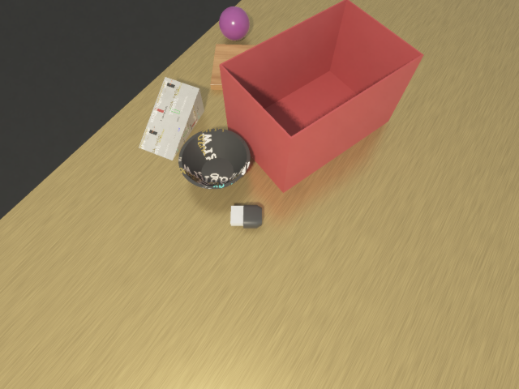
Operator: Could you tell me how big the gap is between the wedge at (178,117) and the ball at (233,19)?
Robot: 13 centimetres
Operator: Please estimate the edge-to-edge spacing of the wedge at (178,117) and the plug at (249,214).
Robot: 11 centimetres
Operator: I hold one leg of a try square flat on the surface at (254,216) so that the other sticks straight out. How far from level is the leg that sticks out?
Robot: 87 degrees
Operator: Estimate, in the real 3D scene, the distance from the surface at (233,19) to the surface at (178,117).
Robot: 19 centimetres
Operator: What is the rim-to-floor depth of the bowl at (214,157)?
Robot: 3 centimetres
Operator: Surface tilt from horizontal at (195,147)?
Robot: 62 degrees
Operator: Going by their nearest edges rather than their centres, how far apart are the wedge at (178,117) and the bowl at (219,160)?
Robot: 3 centimetres
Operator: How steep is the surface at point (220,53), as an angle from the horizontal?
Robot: 0 degrees
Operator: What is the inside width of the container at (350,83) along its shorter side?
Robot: 12 centimetres
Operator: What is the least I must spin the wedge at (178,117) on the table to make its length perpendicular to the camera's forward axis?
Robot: 67 degrees
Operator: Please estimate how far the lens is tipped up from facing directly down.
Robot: 27 degrees
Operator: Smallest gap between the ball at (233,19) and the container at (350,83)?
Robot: 13 centimetres
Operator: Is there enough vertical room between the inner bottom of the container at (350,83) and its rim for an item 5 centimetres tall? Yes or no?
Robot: Yes
